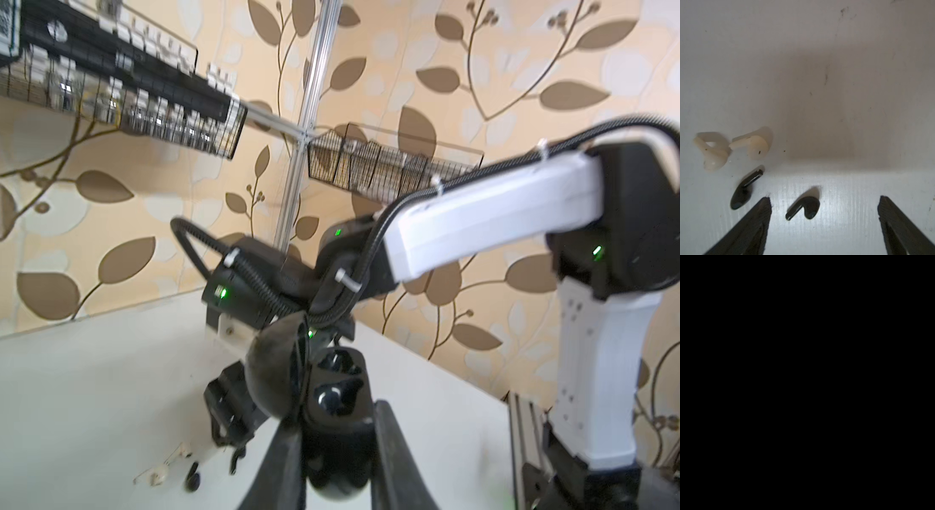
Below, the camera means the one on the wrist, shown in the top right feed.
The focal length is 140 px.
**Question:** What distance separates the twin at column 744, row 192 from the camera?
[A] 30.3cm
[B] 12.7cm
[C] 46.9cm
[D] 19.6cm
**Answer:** B

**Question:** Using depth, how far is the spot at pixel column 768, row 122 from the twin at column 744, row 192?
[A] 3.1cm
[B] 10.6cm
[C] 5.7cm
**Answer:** C

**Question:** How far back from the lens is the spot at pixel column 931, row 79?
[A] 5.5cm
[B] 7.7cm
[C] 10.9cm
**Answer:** C

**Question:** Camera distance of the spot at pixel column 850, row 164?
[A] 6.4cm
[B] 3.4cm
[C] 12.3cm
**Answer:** C

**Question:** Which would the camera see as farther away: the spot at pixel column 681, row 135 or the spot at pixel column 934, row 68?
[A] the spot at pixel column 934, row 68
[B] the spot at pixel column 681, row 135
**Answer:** B

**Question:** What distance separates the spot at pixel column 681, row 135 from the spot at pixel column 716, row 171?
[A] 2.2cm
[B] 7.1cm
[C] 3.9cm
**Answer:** C

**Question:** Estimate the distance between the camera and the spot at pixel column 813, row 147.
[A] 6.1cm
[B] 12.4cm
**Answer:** B

